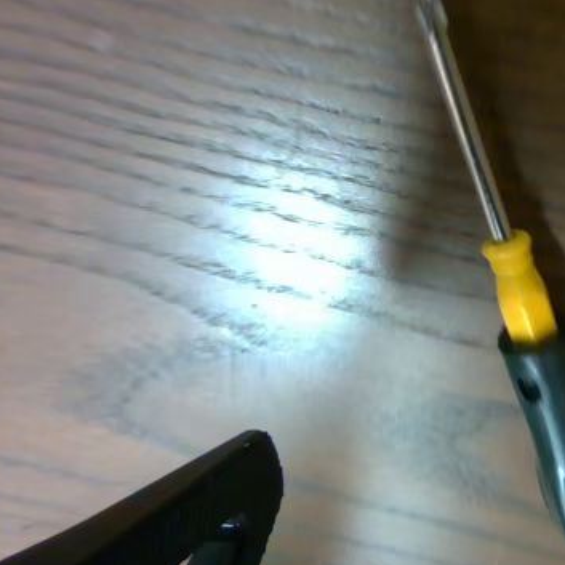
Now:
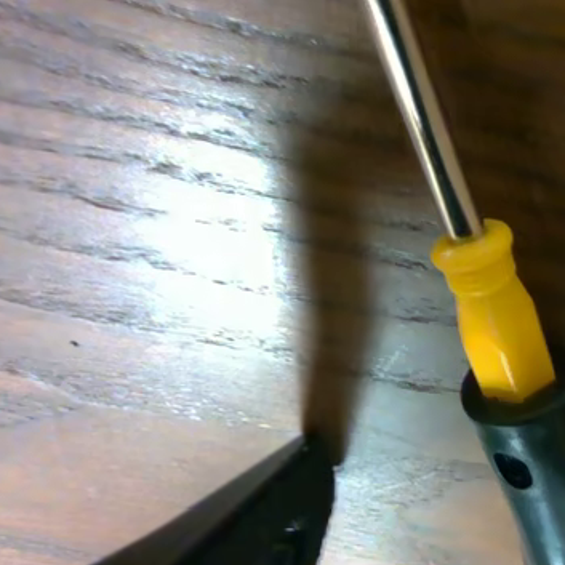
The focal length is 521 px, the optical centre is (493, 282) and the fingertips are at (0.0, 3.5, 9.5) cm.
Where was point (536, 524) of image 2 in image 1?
[544, 429]
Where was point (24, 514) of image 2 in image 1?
[199, 428]
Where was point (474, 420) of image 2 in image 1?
[504, 355]
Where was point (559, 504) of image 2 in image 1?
[559, 414]
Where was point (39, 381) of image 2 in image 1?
[228, 331]
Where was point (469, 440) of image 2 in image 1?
[502, 383]
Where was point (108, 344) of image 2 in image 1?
[274, 307]
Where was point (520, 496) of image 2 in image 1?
[533, 411]
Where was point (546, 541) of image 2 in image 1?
[551, 441]
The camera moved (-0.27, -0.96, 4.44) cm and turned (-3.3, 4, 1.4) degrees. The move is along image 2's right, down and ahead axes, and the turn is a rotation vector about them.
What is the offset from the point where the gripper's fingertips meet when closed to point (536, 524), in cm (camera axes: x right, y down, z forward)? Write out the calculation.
Match in image 1: (544, 429)
Lens distortion: small
Without the rotation = (544, 429) rotated by (3.3, -4, -1.4) degrees = (510, 396)
Disparity in y = 396 − 524 = -128 px
Pixels from centre = 396 − 282 = 114 px
Depth = (focal length × move down − pixels from centre × move ahead) ÷ disparity = (521 × (-0.96) − 114 × 4.44) ÷ (-128) = (-500.16 − 506.16) ÷ (-128) = -1006.32 ÷ (-128) = 7.9 cm
Right of the camera = (x − centre x) × depth ÷ focal length = (536 − 493) × 7.9 ÷ 521 = 0.7 cm
Down from the camera = (y − centre y) × depth ÷ focal length = (524 − 282) × 7.9 ÷ 521 = 3.7 cm
From the fingertips = (right, down, depth) − fingertips = (0.7, 3.7, 7.9) − (0.0, 3.5, 9.5) = (0.7, 0.2, -1.6) cm
If I closed now, would that point be between the fingertips? yes
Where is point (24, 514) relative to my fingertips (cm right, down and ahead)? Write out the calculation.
Match in image 1: (199, 428)
Lens distortion: small
Without the rotation = (199, 428) rotated by (3.3, -4, -1.4) degrees = (157, 409)
Disparity in x = 157 − 24 = 133 px
Pixels from centre = 157 − 493 = -336 px
Depth = (focal length × move right − pixels from centre × move ahead) ÷ disparity = (521 × (-0.27) − (-336) × 4.44) ÷ 133 = (-140.67 − (-1491.84)) ÷ 133 = 1351.17 ÷ 133 = 10.2 cm
Right of the camera = (x − centre x) × depth ÷ focal length = (24 − 493) × 10.2 ÷ 521 = -9.2 cm
Down from the camera = (y − centre y) × depth ÷ focal length = (514 − 282) × 10.2 ÷ 521 = 4.5 cm
From the fingertips = (right, down, depth) − fingertips = (-9.2, 4.5, 10.2) − (0.0, 3.5, 9.5) = (-9.2, 1.0, 0.7) cm
If I closed now, would that point be between the fingertips? no
